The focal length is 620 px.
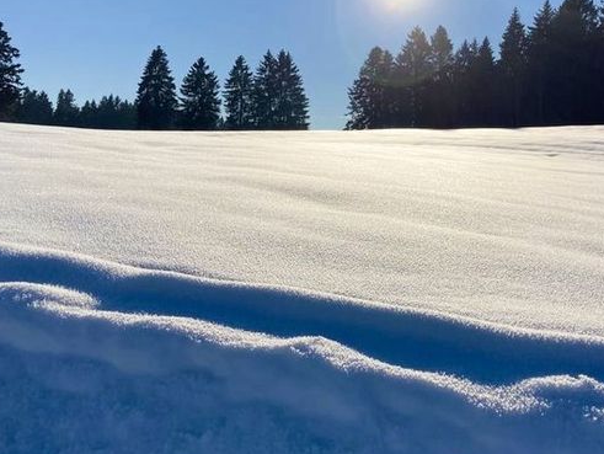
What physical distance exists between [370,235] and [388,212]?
0.67 m

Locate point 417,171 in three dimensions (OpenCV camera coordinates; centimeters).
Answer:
(112, -53, 598)

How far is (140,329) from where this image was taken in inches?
68.5

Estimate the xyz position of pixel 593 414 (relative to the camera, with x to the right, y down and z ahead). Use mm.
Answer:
(669, 429, 1399)

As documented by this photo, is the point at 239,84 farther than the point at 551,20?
Yes

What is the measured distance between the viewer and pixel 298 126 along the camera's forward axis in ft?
150

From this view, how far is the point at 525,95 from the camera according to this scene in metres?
36.6

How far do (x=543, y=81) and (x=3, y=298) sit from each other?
124 ft

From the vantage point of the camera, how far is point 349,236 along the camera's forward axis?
2.91m

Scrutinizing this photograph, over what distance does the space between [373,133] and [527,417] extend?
13.8 meters

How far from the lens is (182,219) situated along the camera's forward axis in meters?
2.98

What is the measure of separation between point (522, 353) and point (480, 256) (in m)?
1.08

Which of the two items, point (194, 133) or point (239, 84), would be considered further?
point (239, 84)

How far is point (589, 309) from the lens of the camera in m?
2.08

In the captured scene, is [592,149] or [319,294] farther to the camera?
[592,149]

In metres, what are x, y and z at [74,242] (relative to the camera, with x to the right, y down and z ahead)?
(-0.91, 0.06, 2.49)

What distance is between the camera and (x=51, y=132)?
8515 mm

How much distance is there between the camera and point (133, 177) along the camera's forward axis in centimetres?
425

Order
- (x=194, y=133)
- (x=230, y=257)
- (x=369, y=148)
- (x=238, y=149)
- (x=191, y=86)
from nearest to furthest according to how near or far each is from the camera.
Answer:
(x=230, y=257) → (x=238, y=149) → (x=369, y=148) → (x=194, y=133) → (x=191, y=86)

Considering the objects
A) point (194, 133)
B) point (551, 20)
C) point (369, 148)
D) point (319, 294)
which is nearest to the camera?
point (319, 294)

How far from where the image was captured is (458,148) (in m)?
10.0

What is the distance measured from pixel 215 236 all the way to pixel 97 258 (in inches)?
22.7

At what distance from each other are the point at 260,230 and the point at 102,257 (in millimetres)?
793
